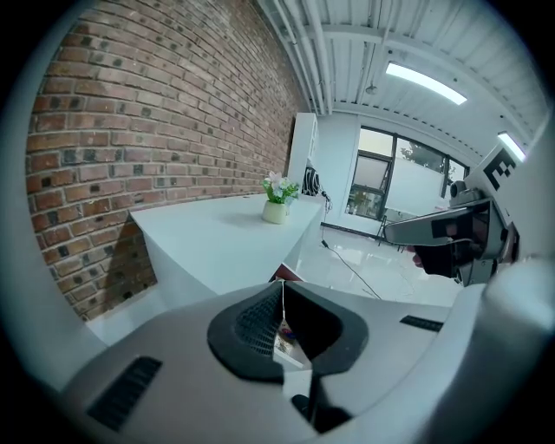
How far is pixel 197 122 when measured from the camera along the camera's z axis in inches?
20.11

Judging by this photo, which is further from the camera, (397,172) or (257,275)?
(397,172)

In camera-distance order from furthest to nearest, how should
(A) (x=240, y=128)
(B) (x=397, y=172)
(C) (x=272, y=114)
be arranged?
(B) (x=397, y=172), (C) (x=272, y=114), (A) (x=240, y=128)

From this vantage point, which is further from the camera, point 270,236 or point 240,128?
point 240,128

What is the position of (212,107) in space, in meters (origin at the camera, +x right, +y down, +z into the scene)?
(-0.369, -0.630, 0.544)

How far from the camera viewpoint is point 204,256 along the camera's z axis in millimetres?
246

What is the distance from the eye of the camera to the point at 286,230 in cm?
46.3

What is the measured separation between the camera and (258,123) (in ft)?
3.167

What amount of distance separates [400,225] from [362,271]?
1723mm

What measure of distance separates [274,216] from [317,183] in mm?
1433

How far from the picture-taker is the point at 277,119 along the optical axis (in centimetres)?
122.1

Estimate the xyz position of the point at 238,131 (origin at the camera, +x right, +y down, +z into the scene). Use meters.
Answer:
(-0.282, -0.639, 0.800)

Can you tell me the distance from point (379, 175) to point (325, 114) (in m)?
1.784

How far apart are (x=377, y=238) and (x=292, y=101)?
10.471ft

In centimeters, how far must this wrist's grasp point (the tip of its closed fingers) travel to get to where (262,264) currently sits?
16.0

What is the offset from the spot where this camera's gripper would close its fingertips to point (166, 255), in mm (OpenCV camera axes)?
(-243, 18, 112)

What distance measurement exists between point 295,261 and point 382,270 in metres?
1.445

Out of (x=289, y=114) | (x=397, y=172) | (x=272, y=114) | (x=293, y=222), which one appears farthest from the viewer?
(x=397, y=172)

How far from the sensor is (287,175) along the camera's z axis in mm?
1916

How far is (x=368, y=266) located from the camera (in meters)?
1.570

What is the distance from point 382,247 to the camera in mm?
2264

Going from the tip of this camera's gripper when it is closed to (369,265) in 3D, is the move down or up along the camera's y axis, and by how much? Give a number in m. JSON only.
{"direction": "down", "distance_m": 0.571}

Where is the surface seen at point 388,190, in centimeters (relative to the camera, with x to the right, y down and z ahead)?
(248.4, -71.5, 244.6)

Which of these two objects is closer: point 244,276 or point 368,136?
point 244,276

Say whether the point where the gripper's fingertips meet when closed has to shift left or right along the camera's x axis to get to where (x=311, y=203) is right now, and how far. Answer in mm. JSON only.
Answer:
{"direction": "right", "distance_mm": 300}

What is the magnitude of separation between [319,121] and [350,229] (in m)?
2.501

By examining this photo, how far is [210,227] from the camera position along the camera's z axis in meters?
0.380
